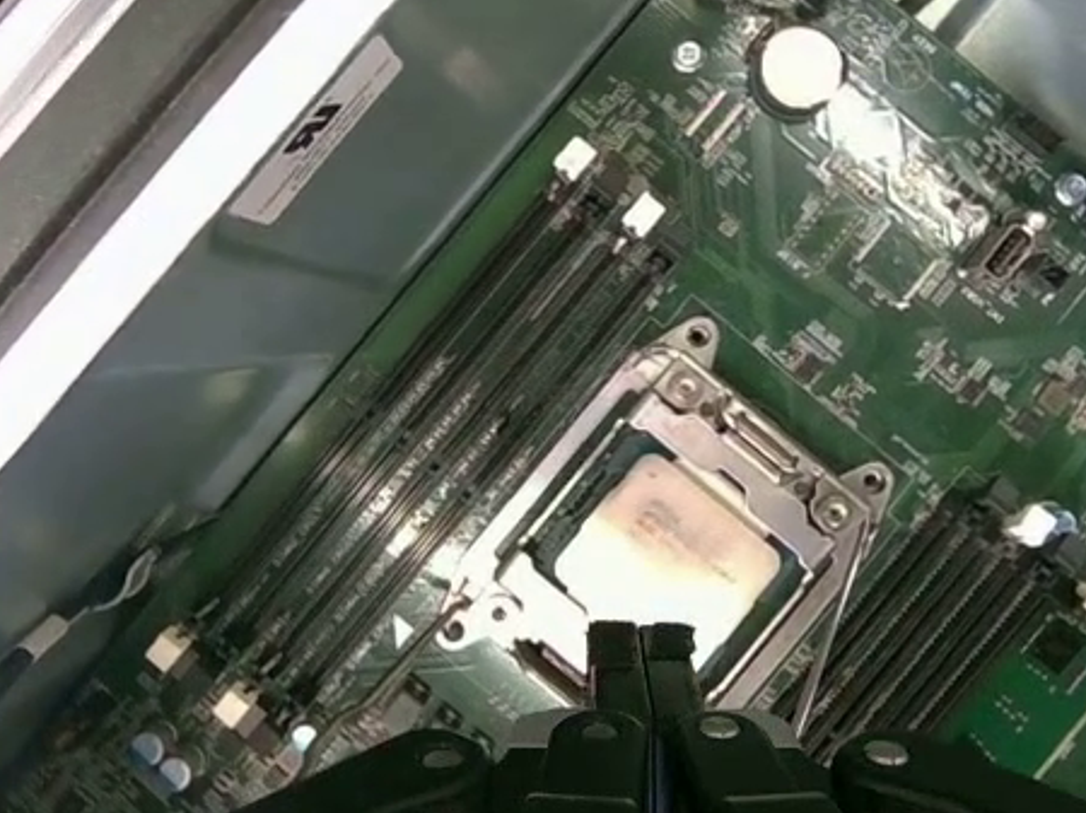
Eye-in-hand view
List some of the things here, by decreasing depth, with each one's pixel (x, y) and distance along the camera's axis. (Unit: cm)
- black memory slot: [483, 319]; 23.5 cm
- black memory slot: [522, 334]; 23.4 cm
- white round object: [800, 68]; 23.3 cm
- white round object: [174, 773]; 22.6 cm

